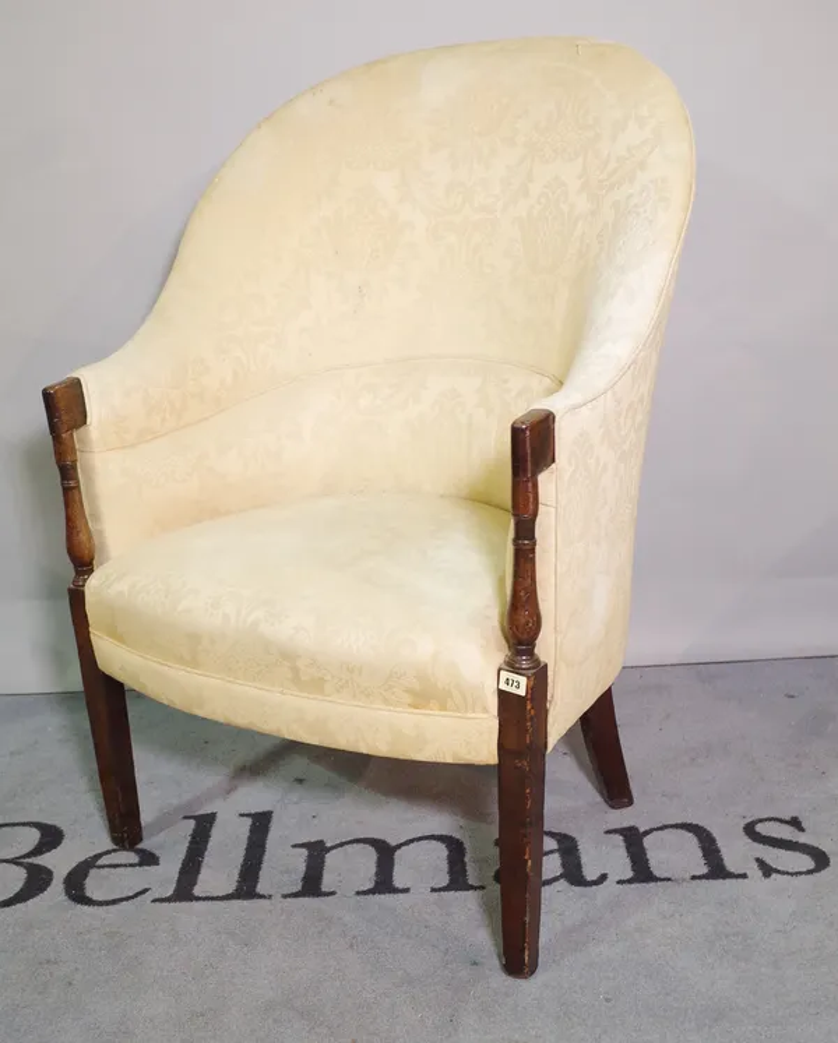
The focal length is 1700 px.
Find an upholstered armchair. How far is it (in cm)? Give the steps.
Location: (394, 430)
Opposite edges: (136, 842), (534, 39)
Size in pixels = sqrt((534 - 136)^2 + (842 - 39)^2) = 896 px
Actual size ≈ 108.7 cm
Distance = focal length * actual size / size in pixels = 1700 * 108.7 / 896 = 206.2 cm
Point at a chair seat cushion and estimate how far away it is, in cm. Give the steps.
Location: (317, 616)
Opposite edges: (91, 620), (502, 612)
Size in pixels = sqrt((502 - 91)^2 + (620 - 612)^2) = 411 px
Actual size ≈ 45.7 cm
Distance = focal length * actual size / size in pixels = 1700 * 45.7 / 411 = 189.0 cm
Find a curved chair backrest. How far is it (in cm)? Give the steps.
Location: (388, 282)
Opposite edges: (87, 500), (665, 81)
Size in pixels = sqrt((665 - 87)^2 + (500 - 81)^2) = 714 px
Actual size ≈ 90.9 cm
Distance = focal length * actual size / size in pixels = 1700 * 90.9 / 714 = 216.4 cm
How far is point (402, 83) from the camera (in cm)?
217.7
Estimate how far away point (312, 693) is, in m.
1.851
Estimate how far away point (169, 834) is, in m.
2.210
